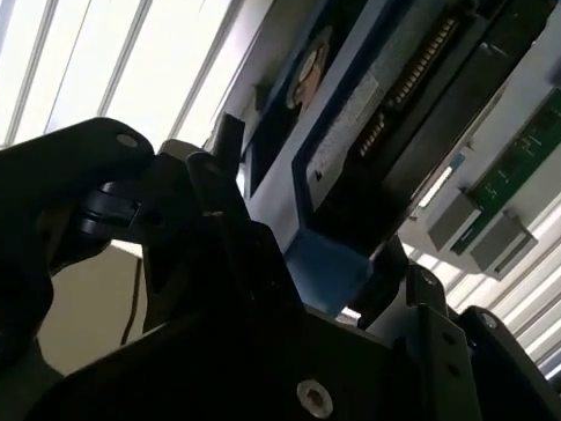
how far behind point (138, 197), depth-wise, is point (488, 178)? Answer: 0.164 m.
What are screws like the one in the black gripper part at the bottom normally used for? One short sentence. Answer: They fasten parts together.
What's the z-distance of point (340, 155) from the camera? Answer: 0.107 m.
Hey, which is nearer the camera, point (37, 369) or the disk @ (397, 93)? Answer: Point (37, 369).
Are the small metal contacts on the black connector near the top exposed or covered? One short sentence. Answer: The contacts are exposed.
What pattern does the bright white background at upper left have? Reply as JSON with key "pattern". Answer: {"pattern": "parallel stripes"}
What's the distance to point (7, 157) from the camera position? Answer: 0.083 m.
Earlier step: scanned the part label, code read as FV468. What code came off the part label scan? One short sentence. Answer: The label code was FV468.
